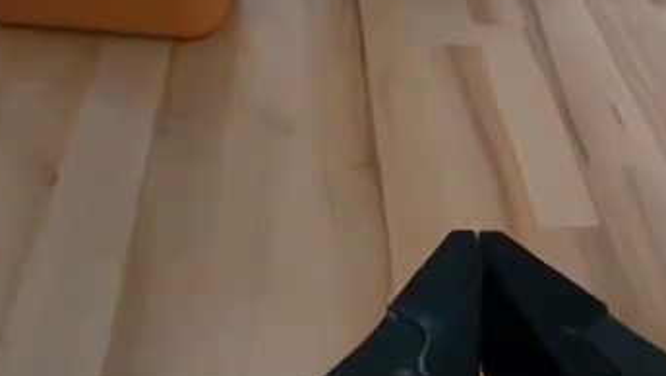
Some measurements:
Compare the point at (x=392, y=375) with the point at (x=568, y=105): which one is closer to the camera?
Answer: Closer: the point at (x=392, y=375)
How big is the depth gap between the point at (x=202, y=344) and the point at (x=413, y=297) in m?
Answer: It's 0.235 meters farther away.
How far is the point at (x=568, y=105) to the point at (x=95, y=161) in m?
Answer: 0.317 meters
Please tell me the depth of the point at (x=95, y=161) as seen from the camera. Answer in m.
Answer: 0.382 meters from the camera.
